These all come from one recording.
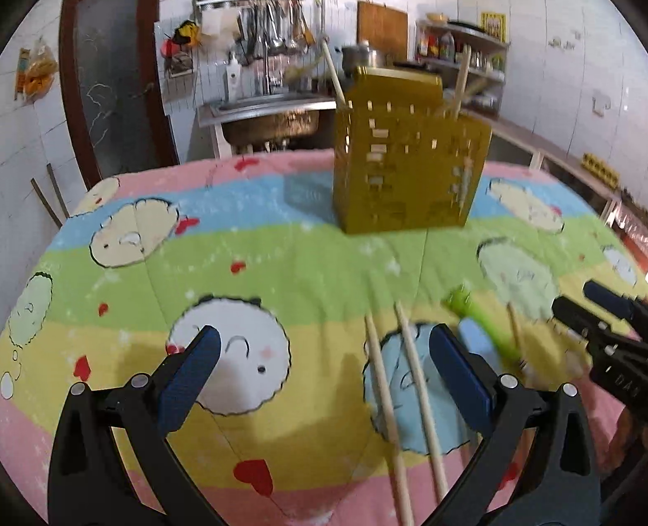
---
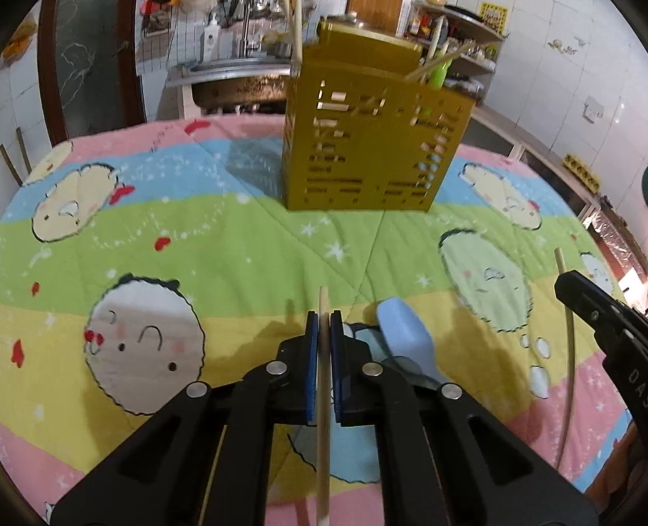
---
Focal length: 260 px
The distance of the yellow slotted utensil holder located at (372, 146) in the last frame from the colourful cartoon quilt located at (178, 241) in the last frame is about 170 millimetres.
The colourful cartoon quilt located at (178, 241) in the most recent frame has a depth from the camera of 177 millimetres.
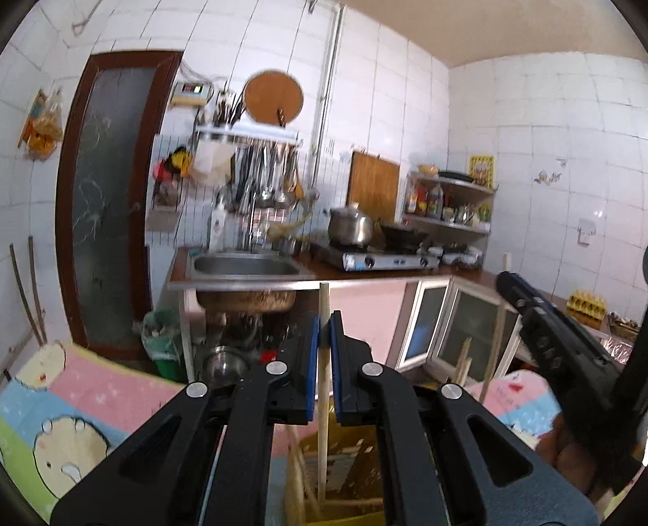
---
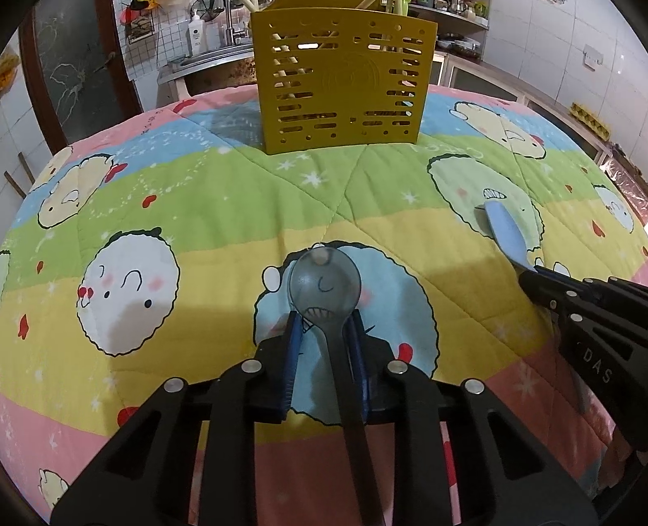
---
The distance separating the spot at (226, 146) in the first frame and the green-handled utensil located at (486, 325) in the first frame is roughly 1109 millimetres.
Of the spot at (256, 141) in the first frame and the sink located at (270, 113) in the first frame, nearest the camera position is the sink located at (270, 113) in the first frame.
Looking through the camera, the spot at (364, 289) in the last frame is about 132 millimetres away.
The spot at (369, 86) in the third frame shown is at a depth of 1510 millimetres.
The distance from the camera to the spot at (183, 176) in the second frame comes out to 224 millimetres.
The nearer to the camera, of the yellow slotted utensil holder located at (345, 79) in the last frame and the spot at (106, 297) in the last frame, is the spot at (106, 297) in the last frame.
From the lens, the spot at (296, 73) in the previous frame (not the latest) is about 1259 millimetres away.
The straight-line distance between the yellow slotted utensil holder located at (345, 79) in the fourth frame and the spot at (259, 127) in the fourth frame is 108 millimetres.
